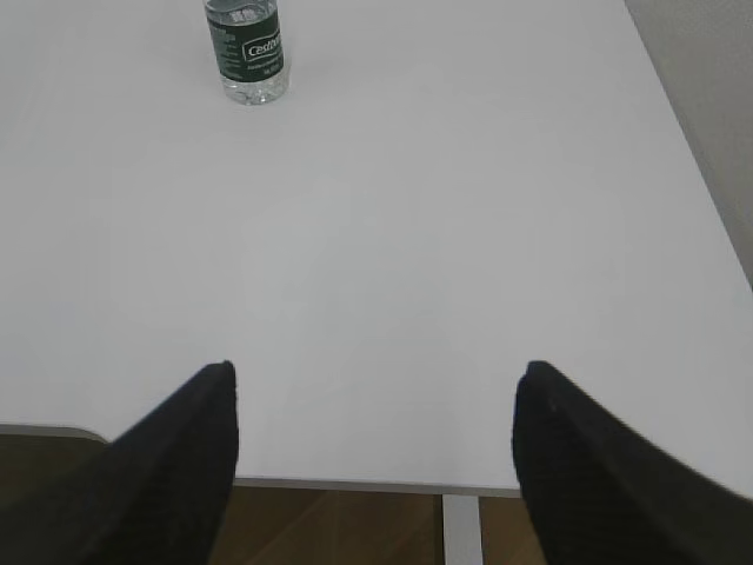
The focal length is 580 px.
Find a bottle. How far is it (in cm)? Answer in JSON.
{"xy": [247, 51], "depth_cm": 49.0}
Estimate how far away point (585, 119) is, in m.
0.532
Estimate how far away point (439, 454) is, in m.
0.336
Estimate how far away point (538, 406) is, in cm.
10.5
